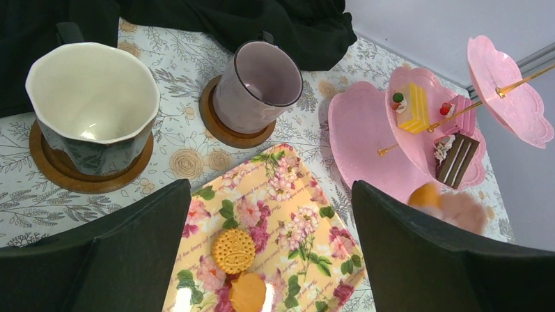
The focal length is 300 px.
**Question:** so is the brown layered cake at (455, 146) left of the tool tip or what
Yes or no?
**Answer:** No.

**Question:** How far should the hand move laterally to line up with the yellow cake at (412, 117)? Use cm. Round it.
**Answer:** Maybe 18 cm right.

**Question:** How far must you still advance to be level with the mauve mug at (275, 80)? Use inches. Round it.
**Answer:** Approximately 9 in.

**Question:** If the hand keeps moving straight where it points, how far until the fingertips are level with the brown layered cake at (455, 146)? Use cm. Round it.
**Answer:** 17 cm from the fingertips.

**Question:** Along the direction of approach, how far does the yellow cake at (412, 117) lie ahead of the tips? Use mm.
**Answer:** 205 mm in the pointing direction.

